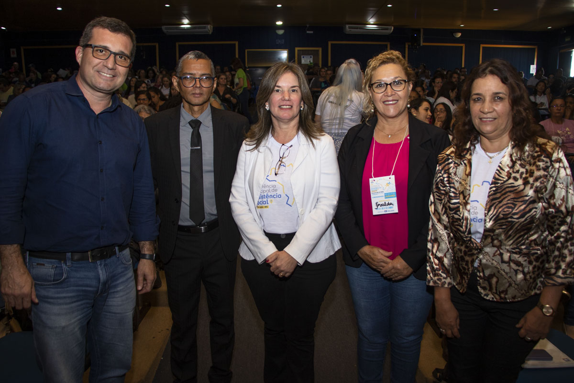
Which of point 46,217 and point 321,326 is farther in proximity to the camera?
point 321,326

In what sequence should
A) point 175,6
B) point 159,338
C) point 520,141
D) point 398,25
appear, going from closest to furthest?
point 520,141 < point 159,338 < point 175,6 < point 398,25

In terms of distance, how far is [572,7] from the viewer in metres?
12.3

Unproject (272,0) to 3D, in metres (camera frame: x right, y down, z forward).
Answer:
(-0.41, -5.40, 10.90)

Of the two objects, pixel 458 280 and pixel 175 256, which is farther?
pixel 175 256

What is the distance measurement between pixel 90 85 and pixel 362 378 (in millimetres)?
1880

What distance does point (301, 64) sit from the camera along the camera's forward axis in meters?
15.2

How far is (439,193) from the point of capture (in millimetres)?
1611

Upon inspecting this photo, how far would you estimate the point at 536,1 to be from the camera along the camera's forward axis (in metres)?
11.4

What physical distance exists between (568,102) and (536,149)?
4.17 meters

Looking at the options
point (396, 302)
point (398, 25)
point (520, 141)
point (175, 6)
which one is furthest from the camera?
point (398, 25)

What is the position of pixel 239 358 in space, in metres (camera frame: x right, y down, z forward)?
(-0.33, 1.15, 2.65)

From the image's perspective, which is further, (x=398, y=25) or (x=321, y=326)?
(x=398, y=25)

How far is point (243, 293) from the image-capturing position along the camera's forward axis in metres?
3.63

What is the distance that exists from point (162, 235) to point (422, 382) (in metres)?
1.85

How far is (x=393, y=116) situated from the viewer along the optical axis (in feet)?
5.98

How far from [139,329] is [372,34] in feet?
51.3

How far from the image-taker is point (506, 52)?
16.9 meters

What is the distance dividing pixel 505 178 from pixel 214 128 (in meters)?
1.45

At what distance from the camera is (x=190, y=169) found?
209 centimetres

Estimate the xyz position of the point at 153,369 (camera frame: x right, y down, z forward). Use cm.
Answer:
(-89, 118, 256)

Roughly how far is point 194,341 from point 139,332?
101cm

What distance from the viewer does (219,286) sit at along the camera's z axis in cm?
219
